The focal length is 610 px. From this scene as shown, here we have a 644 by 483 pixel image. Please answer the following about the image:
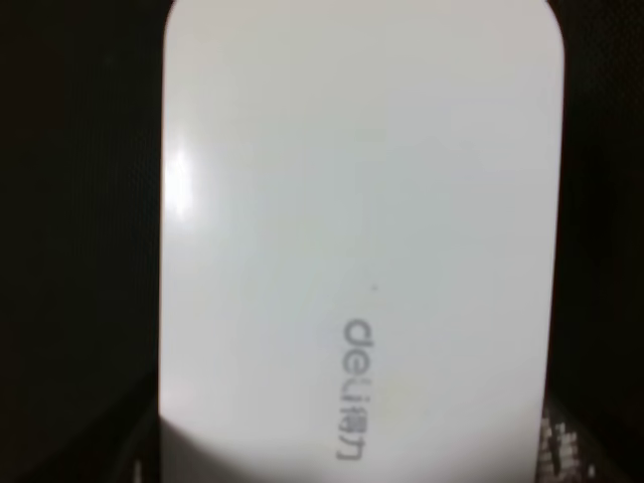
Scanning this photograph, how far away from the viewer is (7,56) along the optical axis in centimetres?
19.6

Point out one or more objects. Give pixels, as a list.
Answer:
- white case (362, 231)

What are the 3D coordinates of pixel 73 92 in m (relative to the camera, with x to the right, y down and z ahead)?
(-0.080, -0.048, 0.197)

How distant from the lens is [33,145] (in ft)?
0.654

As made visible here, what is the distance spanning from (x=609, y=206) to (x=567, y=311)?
0.036m

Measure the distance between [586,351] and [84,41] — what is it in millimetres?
189

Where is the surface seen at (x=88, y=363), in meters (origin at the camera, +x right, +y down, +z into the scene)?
(-0.079, 0.041, 0.208)

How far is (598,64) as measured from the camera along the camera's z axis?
190 millimetres

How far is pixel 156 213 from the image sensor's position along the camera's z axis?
0.660ft

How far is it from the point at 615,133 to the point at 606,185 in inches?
0.64

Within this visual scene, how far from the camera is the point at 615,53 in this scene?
18.9 centimetres

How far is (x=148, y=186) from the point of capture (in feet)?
0.657

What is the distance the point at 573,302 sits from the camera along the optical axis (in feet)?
0.653

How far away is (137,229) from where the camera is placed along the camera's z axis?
0.662 ft

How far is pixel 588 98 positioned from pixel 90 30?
0.514 ft
